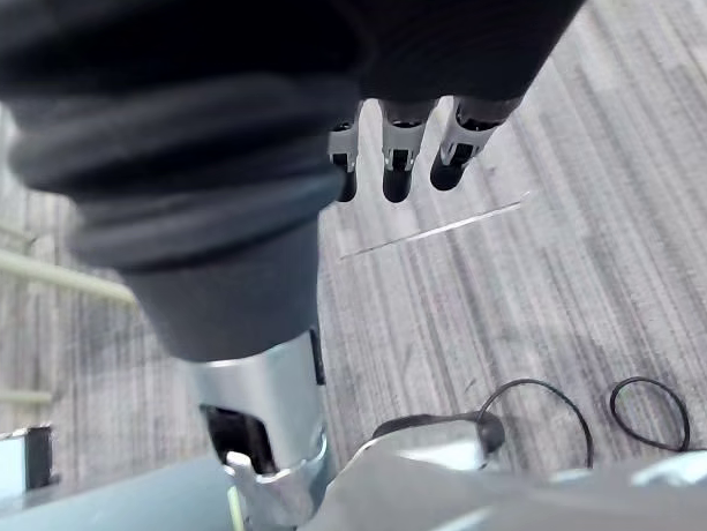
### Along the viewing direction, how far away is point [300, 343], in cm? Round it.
I'd estimate 7 centimetres.

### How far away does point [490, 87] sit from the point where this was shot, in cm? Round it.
Looks like 9 centimetres.

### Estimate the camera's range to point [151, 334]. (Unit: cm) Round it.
About 71 centimetres from the camera.

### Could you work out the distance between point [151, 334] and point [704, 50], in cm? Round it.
112 centimetres or so.

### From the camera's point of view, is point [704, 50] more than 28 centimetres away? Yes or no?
Yes.

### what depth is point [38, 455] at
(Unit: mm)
665 millimetres.

